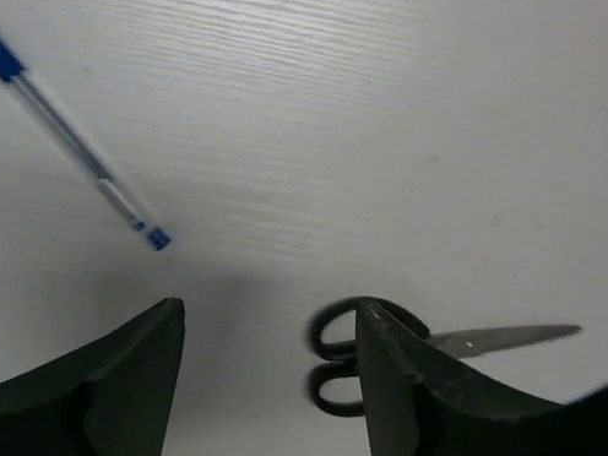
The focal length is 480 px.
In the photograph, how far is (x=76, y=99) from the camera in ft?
0.616

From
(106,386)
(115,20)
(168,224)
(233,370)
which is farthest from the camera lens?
(233,370)

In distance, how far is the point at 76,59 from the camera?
0.606ft

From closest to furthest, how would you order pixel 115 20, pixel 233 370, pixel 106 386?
pixel 106 386, pixel 115 20, pixel 233 370

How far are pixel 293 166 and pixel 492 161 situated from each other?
9.7 centimetres

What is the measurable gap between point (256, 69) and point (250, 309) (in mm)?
106

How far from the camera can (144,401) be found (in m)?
0.106

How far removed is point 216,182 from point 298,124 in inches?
1.70

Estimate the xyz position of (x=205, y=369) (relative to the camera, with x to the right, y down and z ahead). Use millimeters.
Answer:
(-48, 68, 226)

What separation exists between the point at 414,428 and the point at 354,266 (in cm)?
15.6

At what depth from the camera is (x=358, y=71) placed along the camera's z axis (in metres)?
0.211

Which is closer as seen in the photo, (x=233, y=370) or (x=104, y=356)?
(x=104, y=356)

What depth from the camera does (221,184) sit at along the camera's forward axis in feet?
0.683

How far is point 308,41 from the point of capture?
204mm

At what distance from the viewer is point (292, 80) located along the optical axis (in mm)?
206

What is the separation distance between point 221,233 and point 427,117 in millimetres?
107

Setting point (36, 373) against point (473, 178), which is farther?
point (473, 178)

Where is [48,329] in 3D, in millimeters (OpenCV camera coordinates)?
(-113, 45, 205)

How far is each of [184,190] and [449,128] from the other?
123 millimetres

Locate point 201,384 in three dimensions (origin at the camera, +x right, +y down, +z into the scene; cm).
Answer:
(-5.0, 7.6, 22.8)

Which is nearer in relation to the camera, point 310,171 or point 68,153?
point 68,153

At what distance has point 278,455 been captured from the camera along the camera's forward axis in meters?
0.247

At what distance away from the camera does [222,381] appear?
230 millimetres
